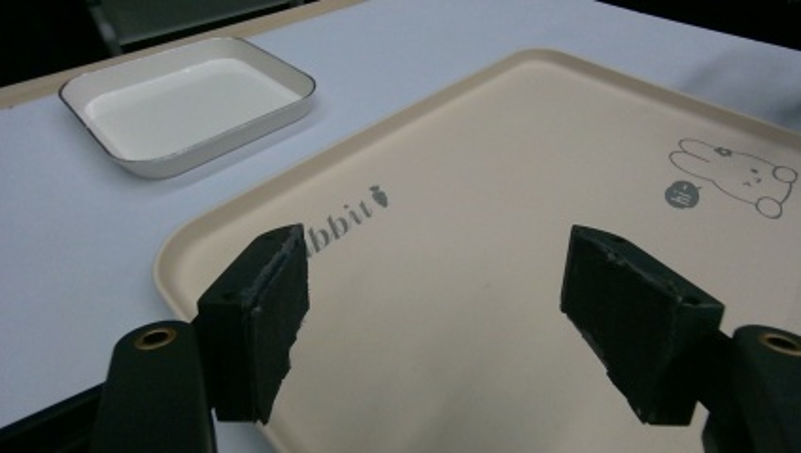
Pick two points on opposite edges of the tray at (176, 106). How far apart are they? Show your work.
Real size ≈ 16.3 cm
Opposite edges: (94, 134), (304, 73)
Size in pixels = √((304 - 94)² + (134 - 73)²) = 219 px
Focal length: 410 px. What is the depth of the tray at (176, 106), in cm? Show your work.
Depth = focal length · real size / size in pixels = 410 · 16.3 / 219 = 30.5 cm
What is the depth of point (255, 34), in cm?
47.2
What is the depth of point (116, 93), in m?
0.342
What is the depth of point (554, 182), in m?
0.271
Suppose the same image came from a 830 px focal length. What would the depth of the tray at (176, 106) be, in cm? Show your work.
Depth = focal length · real size / size in pixels = 830 · 16.3 / 219 = 61.8 cm
